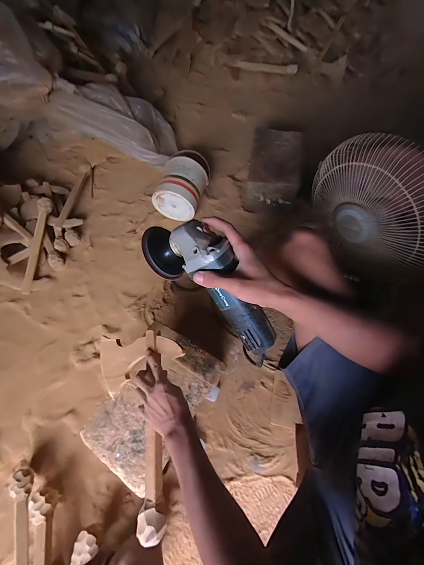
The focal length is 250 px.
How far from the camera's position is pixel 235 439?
708 millimetres

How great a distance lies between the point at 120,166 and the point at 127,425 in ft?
3.632

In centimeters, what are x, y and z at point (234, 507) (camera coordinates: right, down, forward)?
(3.2, 32.3, 36.5)

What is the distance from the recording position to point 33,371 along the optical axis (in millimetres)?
820

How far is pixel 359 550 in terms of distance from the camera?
11.21 inches

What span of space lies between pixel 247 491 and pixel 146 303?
0.628m

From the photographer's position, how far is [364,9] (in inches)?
44.88

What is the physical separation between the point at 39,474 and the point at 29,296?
576 mm

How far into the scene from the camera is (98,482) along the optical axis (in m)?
0.690

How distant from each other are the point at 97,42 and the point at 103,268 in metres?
1.351

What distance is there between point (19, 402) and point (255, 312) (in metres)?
0.821

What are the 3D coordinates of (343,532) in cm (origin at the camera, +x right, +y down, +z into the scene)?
(17.9, 34.2, 34.8)

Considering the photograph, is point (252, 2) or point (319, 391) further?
point (252, 2)

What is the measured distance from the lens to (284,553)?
1.236ft

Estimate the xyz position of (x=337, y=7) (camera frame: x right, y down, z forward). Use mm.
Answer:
(583, -1281, 1185)

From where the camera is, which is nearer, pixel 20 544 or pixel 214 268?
pixel 214 268

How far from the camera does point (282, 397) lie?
0.732 meters

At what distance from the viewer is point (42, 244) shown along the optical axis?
99.6 centimetres

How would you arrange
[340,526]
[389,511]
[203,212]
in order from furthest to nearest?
[203,212], [340,526], [389,511]

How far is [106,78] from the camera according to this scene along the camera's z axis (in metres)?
1.137

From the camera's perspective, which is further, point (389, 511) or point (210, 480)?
point (210, 480)

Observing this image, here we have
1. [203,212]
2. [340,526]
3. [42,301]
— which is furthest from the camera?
[203,212]

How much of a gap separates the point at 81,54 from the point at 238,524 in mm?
1604
